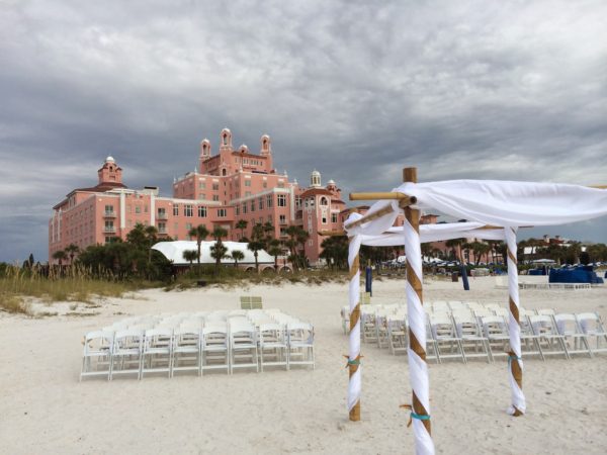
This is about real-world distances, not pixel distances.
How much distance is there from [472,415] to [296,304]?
53.5 feet

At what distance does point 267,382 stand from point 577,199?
5186 mm

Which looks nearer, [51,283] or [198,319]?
[198,319]

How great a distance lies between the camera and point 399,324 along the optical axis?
10.2 meters

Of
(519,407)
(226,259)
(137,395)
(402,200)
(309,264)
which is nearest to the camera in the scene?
(402,200)

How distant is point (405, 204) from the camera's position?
4.12 metres

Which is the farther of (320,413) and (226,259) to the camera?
(226,259)

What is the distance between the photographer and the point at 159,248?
41.4m

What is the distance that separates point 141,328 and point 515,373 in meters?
6.28

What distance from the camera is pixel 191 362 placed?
8914 mm

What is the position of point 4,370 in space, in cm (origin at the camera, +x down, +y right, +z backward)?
(274, -571, -855)

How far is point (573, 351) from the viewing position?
874 centimetres

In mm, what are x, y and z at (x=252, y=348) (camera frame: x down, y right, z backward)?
(2351, -993, -8695)

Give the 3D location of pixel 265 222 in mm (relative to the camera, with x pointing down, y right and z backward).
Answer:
(-617, -5138, -60562)

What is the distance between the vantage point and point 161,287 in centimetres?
3092

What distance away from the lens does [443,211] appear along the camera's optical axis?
4438 mm

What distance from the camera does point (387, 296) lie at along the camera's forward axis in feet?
82.8

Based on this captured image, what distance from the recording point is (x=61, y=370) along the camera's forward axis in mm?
8477

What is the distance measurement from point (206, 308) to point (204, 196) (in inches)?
2030

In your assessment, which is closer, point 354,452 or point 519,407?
point 354,452

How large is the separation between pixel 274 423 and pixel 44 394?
13.0 ft

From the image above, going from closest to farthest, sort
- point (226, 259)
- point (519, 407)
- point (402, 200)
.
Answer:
point (402, 200) < point (519, 407) < point (226, 259)

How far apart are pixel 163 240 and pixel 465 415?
2058 inches
